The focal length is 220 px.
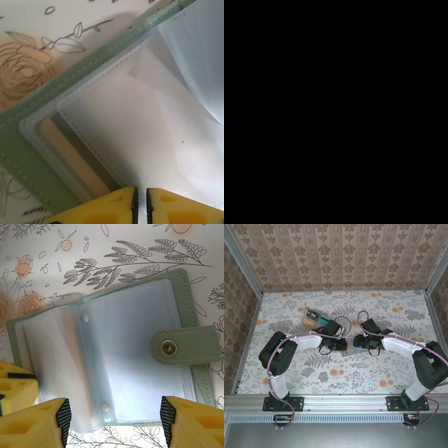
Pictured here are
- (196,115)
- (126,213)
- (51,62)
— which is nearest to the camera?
(126,213)

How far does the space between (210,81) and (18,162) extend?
10.1 centimetres

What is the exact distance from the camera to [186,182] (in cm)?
11.1

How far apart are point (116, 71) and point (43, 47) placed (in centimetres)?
3.0

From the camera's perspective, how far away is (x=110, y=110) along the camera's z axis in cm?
9.3

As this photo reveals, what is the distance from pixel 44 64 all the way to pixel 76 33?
1.8cm

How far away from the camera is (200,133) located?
114 millimetres

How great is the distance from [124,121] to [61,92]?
1.14 inches

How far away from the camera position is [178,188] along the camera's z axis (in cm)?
11.0

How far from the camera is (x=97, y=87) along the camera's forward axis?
9.1 centimetres

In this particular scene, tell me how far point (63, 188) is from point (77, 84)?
43 millimetres

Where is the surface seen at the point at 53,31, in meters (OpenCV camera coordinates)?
(-0.022, -0.031, 0.088)

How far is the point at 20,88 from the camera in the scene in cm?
8.5

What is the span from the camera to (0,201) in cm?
8.6

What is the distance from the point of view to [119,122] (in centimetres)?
9.5

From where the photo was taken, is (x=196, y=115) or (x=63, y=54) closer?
(x=63, y=54)

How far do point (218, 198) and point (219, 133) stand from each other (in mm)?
41

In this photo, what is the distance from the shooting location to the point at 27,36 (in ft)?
0.278

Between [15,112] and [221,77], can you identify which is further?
[221,77]

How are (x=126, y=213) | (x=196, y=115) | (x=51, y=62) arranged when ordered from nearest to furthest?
1. (x=126, y=213)
2. (x=51, y=62)
3. (x=196, y=115)

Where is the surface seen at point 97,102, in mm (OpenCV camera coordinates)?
(-6, -4, 91)

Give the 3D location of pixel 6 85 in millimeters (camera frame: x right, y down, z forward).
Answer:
(-38, -10, 84)

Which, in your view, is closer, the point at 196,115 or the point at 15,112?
the point at 15,112
